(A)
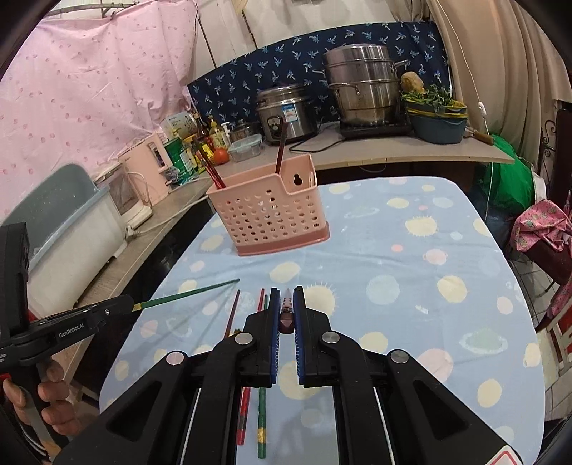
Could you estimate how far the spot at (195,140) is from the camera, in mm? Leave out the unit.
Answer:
849
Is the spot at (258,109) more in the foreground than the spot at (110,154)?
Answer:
No.
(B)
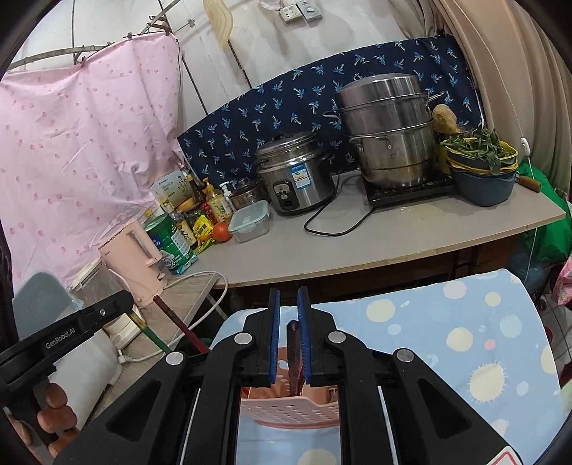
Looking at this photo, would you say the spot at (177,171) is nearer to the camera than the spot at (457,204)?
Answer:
No.
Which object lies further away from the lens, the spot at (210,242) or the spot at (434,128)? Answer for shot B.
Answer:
spot at (210,242)
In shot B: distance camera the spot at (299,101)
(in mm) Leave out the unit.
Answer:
796
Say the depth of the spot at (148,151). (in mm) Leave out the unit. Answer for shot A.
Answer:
655
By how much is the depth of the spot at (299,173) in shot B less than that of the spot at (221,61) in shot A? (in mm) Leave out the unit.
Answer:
284
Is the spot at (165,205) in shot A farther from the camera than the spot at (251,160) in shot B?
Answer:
No.
